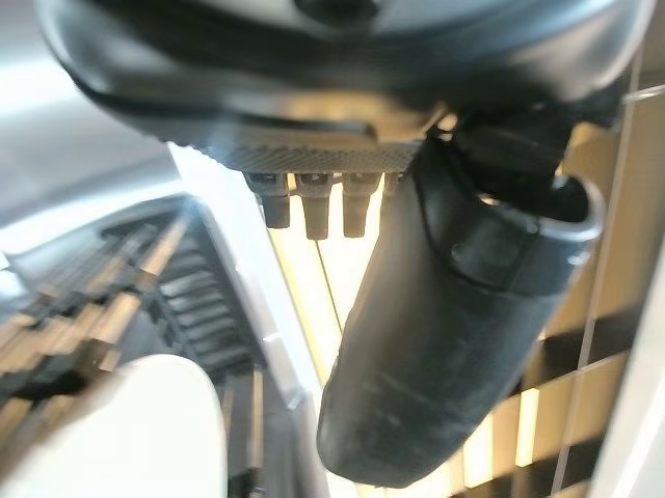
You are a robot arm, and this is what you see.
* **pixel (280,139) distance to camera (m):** 0.06
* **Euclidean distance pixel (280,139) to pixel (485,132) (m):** 0.04
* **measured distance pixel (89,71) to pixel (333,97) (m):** 0.04
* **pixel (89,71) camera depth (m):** 0.05
